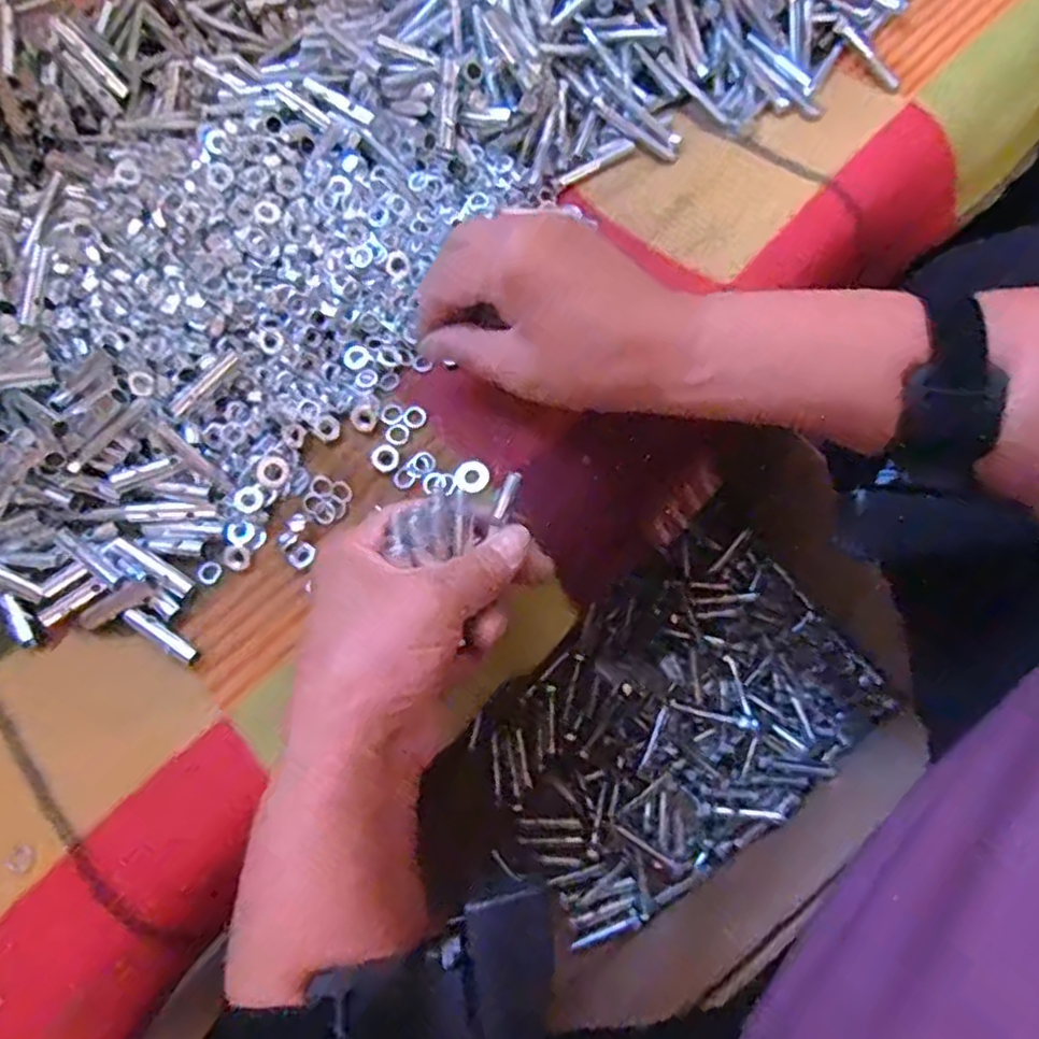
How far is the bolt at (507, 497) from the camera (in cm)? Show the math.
Edge pixels: (517, 471), (497, 521)
Real size ≈ 2.3 cm
Apparent size = √((517 − 497)² + (521 − 471)²) = 54 px
Focal length ≈ 720 px
Distance from the camera = focal length × real size ÷ apparent size = 720 × 2.3 ÷ 54 = 30.7 cm
